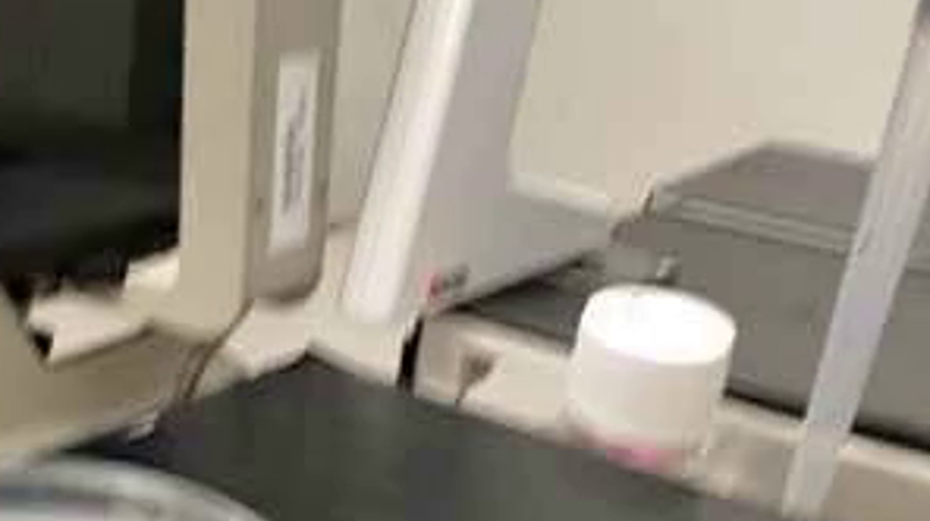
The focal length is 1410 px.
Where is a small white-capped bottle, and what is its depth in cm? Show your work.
Position in the image: (651, 362)
Edge pixels: (572, 346), (721, 395)
Size in pixels = √((721 − 572)² + (395 − 346)²) = 157 px
Real size ≈ 3.9 cm
Depth = focal length × real size ÷ size in pixels = 1410 × 3.9 ÷ 157 = 35.0 cm
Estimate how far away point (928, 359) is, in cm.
48.2
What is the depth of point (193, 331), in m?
0.39
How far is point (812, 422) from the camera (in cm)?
36.0
